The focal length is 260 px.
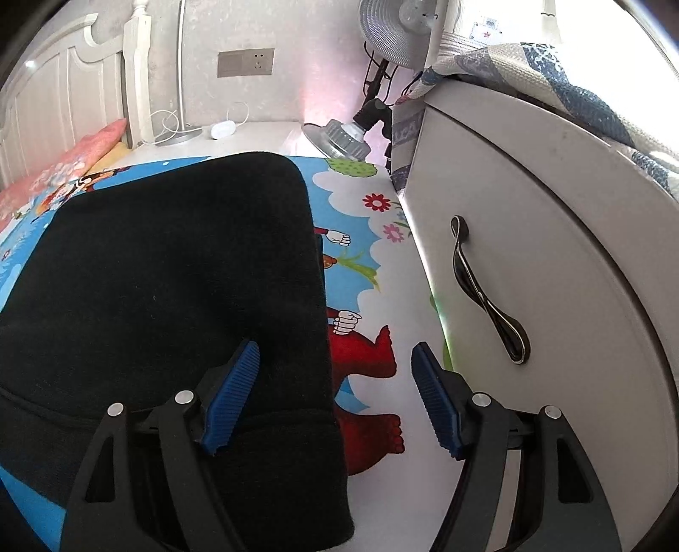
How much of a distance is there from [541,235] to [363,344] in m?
0.137

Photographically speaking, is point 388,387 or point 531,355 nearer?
point 531,355

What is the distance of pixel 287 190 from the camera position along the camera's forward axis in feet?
0.498

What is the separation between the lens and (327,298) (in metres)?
0.209

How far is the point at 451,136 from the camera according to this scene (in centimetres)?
19.9

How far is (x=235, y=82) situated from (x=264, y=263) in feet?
2.569

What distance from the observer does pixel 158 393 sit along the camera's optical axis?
109mm

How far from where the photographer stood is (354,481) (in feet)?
0.394

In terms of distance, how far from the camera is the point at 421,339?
7.60 inches

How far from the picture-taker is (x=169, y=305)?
0.130 m

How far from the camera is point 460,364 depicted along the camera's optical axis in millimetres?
177

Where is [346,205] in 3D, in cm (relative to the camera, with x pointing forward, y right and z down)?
(30.7, 0.7, -9.2)

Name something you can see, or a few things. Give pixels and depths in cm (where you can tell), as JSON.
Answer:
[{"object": "white headboard", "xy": [63, 85]}, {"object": "bright blue cartoon sheet", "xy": [373, 237], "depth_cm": 27.1}, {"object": "fan", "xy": [394, 30]}, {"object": "dark curved handle", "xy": [484, 299], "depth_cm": 13.6}, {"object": "patterned blanket", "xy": [551, 80]}, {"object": "wall socket", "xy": [245, 63]}]

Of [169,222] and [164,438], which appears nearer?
[164,438]

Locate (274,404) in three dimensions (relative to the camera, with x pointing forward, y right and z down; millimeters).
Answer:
(113, -32, 59)

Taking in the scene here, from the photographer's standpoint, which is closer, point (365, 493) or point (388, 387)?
point (365, 493)

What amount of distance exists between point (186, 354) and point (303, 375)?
0.221ft

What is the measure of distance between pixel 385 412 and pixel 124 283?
19.0 cm
